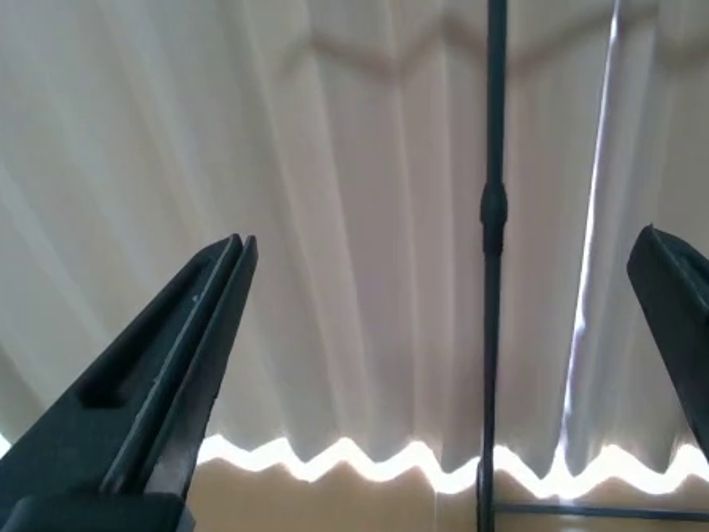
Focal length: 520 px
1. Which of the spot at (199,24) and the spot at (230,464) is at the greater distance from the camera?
The spot at (230,464) is the more distant one.
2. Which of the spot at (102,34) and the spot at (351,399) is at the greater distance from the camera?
The spot at (351,399) is the more distant one.
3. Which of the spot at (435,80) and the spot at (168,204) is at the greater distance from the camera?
The spot at (168,204) is the more distant one.
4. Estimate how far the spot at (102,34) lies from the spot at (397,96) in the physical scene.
Roughly 409 mm in a straight line.
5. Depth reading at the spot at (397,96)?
742 mm or so.
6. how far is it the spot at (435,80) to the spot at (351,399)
Roughly 702 mm.
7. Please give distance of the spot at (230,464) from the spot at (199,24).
About 1018 mm.
